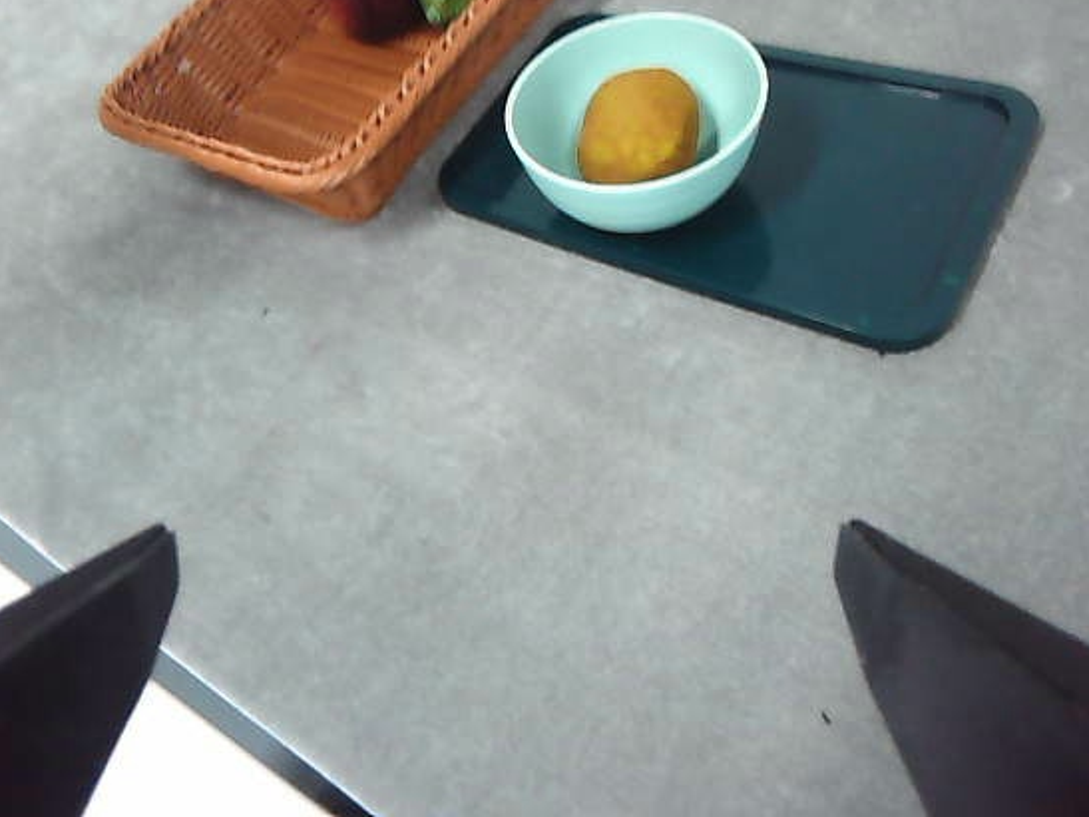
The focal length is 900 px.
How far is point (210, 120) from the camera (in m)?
0.552
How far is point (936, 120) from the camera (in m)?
0.436
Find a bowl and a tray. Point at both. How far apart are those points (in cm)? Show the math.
Bowl: at (717, 60), depth: about 43.0 cm
Tray: at (863, 210), depth: about 41.6 cm
Offset across the image: about 9.7 cm
Depth offset = 43.0 - 41.6 = 1.4 cm
Distance = sqrt(offset across the image^2 + depth offset^2) = sqrt(9.7^2 + 1.4^2) = 9.8 cm
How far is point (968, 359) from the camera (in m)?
0.365
